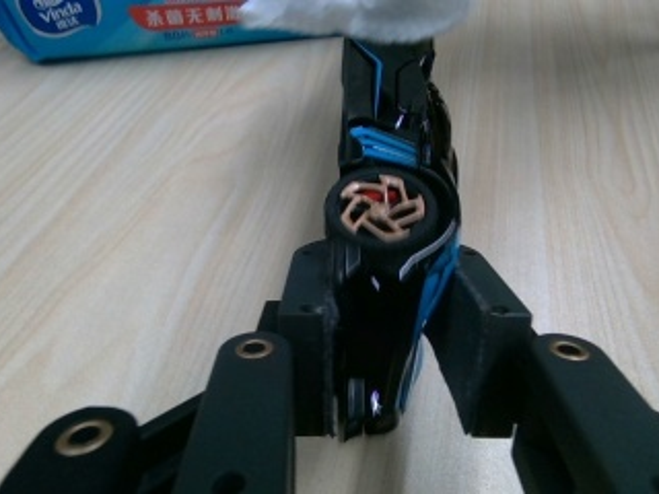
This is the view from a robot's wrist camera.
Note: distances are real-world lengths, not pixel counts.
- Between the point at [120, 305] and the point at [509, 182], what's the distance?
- Straight line: 15.5cm.
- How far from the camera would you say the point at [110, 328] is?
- It's roughly 14.4cm from the lens.
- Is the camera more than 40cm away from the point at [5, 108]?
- no
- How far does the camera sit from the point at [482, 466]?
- It's roughly 11.7cm from the lens.
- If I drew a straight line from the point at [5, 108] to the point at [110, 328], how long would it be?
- Roughly 14.6cm in a straight line.
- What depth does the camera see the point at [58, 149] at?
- Estimated at 20.0cm.
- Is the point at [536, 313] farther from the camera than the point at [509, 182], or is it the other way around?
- That's the point at [509, 182].
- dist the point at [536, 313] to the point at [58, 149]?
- They're about 20.6cm apart.
